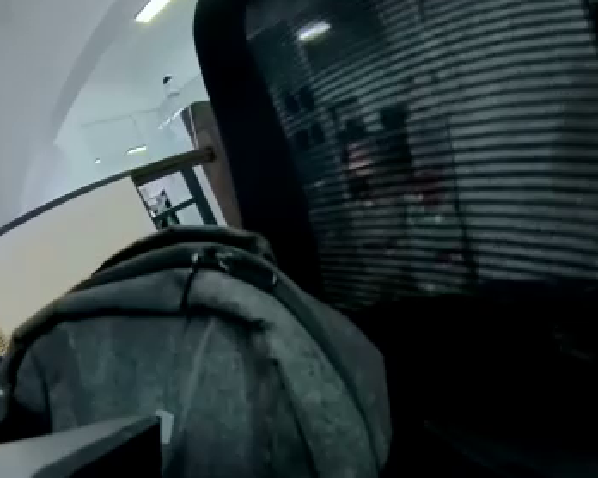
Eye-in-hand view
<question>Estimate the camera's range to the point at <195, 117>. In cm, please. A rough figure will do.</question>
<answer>That's 135 cm.</answer>
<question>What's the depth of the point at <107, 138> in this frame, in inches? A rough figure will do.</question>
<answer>I'd estimate 124 in.</answer>
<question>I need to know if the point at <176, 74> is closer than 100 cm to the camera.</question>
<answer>No.</answer>
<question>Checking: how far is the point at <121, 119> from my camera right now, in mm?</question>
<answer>3254 mm, roughly.</answer>
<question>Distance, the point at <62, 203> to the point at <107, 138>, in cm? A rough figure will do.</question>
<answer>I get 341 cm.</answer>
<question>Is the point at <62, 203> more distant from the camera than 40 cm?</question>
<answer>Yes.</answer>
